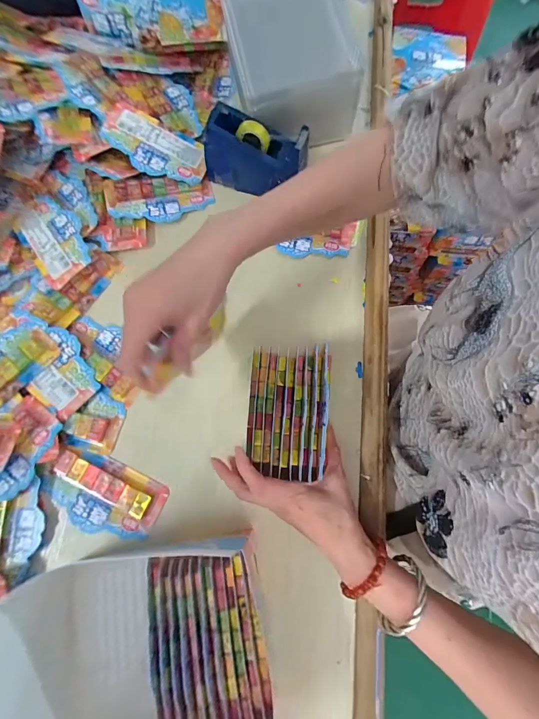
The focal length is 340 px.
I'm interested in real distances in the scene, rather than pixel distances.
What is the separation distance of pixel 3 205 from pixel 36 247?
4.32 inches

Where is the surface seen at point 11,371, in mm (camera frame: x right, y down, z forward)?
(-302, 14, 400)

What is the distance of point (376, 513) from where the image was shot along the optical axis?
0.361m

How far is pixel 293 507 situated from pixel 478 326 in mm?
226

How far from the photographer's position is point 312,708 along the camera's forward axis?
329mm

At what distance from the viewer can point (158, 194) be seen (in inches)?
18.91

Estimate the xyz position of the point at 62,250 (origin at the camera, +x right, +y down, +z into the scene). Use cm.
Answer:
(-27.0, -14.2, 44.5)

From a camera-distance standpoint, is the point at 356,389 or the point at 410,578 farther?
the point at 356,389

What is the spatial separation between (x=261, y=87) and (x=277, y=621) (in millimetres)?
823

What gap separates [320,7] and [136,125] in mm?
353

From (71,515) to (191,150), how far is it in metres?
0.499

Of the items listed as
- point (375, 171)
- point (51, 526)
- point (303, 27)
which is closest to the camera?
point (375, 171)

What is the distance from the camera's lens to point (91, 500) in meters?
0.391

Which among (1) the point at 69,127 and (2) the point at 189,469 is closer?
(2) the point at 189,469

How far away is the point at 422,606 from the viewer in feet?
0.943

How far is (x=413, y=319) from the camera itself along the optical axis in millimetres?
508

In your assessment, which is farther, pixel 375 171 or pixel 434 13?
pixel 434 13

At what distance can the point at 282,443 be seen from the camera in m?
0.363

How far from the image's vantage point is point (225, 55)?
21.35 inches

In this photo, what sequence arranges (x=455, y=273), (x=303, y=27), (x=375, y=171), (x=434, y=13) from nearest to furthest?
(x=375, y=171) → (x=303, y=27) → (x=455, y=273) → (x=434, y=13)

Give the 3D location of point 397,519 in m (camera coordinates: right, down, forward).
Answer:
(0.142, 0.178, 0.380)

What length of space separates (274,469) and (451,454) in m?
0.169

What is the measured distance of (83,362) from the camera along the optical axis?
0.423 m
